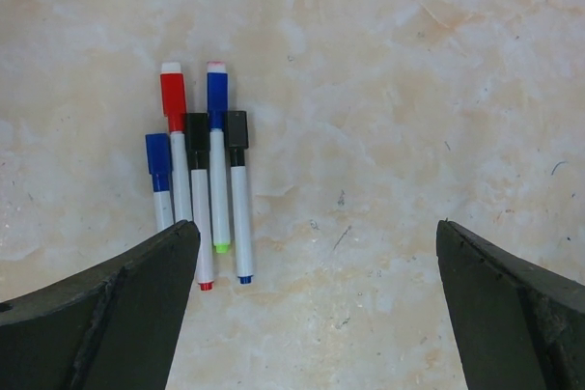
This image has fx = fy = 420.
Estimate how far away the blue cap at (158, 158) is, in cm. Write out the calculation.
Actual span ≈ 3.2 cm
Edge pixels: (156, 133), (162, 190)
Span in the image = sqrt((162 - 156)^2 + (190 - 133)^2) = 57 px
Depth = focal length * actual span / span in the image = 420 * 3.2 / 57 = 23.6 cm
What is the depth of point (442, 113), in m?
0.305
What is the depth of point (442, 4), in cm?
31.0
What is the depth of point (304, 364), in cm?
26.6
